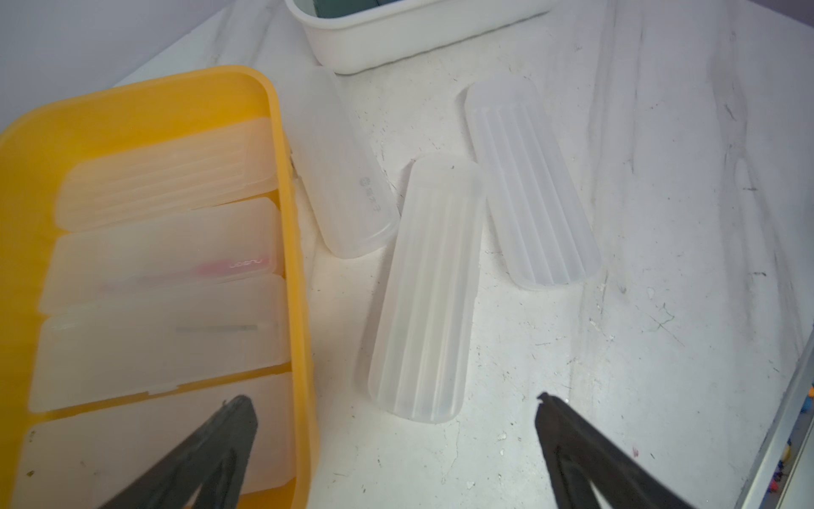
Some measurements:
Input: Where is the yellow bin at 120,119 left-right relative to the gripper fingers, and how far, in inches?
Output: left 10.6
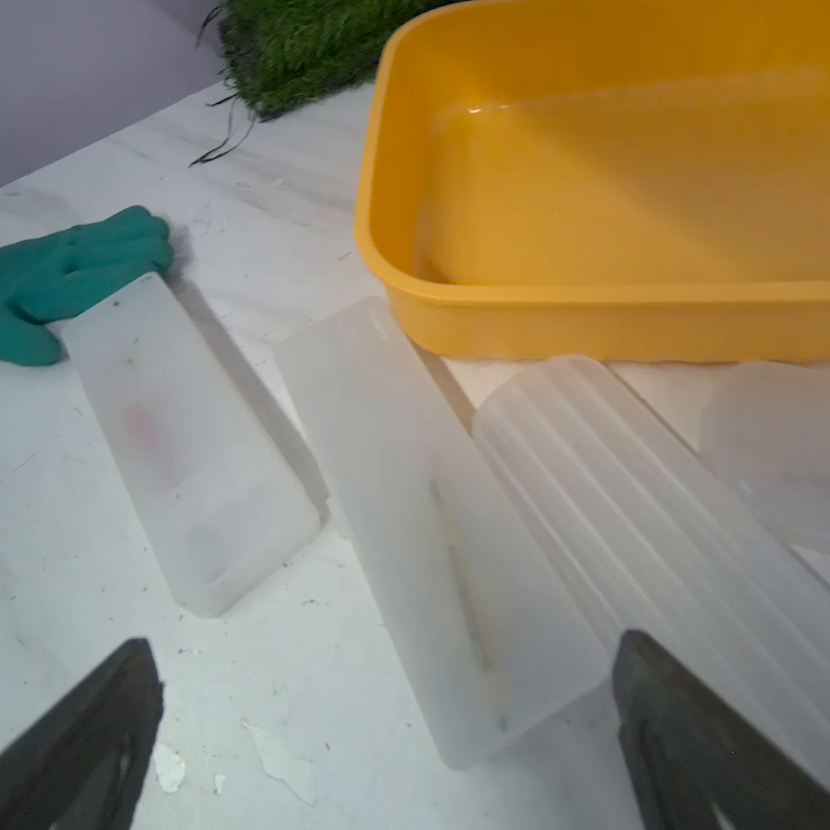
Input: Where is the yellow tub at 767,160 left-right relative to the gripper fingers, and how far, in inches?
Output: right 9.8
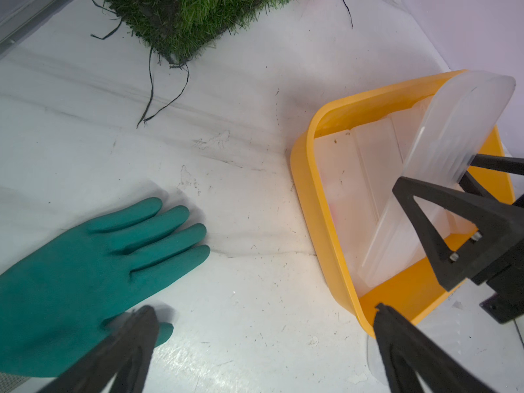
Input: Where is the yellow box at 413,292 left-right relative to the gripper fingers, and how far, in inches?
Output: right 7.1
